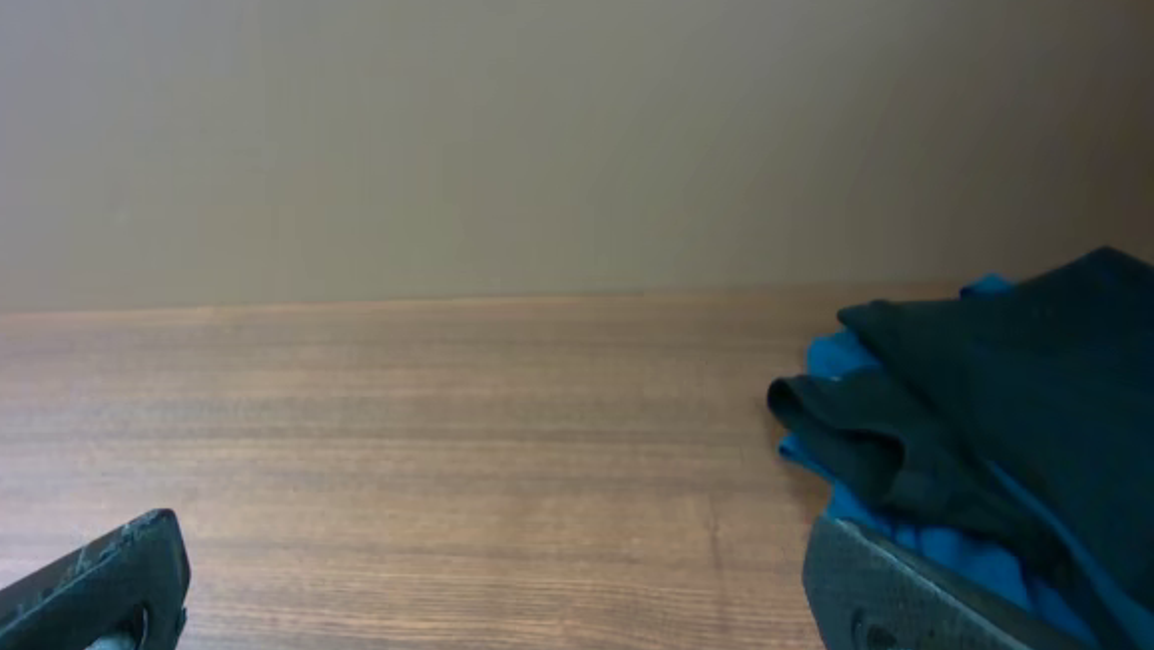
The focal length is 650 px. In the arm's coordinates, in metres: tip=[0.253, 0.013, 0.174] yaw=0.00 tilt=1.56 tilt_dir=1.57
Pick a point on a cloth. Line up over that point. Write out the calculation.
Cloth: pixel (1009, 387)
Spot straight below the gripper: below the image
Offset right in the image ≈ 0.270 m
Offset up in the image ≈ 0.235 m
Image right, in the arm's axes = (cos(yaw), sin(yaw)) = (cos(0.00), sin(0.00)) = (1.000, 0.000)
Image up, in the arm's axes = (-sin(yaw), cos(yaw)) = (0.000, 1.000)
Move = offset right × image right + offset up × image up = 0.270 × (1.000, 0.000) + 0.235 × (0.000, 1.000) = (0.270, 0.235) m
Goal = tip + move = (0.253, 0.013) + (0.270, 0.235) = (0.523, 0.248) m
Length of the move = √(0.270² + 0.235²) = 0.358 m
Already lined up (within 0.02 m)? 0.358 ≥ 0.02, so no
